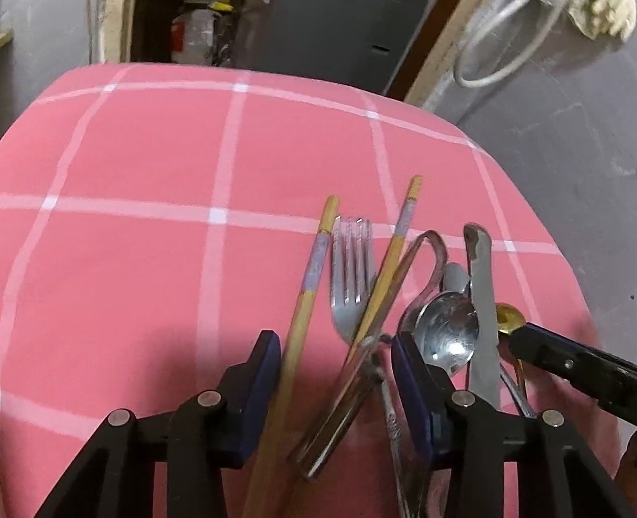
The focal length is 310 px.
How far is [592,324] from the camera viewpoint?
0.194m

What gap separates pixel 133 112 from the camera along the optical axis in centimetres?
16.3

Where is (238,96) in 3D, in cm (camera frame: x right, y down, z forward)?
(-5.6, -11.2, 19.1)

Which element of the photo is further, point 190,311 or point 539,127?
point 539,127

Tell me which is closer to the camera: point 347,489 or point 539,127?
point 347,489

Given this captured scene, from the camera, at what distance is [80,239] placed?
0.397 ft

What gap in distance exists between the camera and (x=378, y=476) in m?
0.107

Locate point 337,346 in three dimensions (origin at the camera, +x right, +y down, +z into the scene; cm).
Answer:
(0.8, 3.9, 13.6)

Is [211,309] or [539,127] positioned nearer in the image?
[211,309]

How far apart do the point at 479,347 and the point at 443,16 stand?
2.503ft

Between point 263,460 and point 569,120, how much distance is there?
0.713 metres

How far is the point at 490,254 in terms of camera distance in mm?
193

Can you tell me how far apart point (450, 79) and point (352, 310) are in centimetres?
71.3

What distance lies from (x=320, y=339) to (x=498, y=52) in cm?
76.1

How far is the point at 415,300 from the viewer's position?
0.158 metres

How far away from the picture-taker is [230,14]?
1135mm

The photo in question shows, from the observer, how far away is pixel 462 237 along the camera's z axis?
0.196 meters

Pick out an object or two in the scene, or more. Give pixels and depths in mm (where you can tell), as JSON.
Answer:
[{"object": "pink checked tablecloth", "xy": [136, 261], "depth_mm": 127}, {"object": "table knife", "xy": [482, 312]}, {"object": "fork", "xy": [352, 271], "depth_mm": 156}, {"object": "dark cabinet", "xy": [330, 26], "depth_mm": 772}]
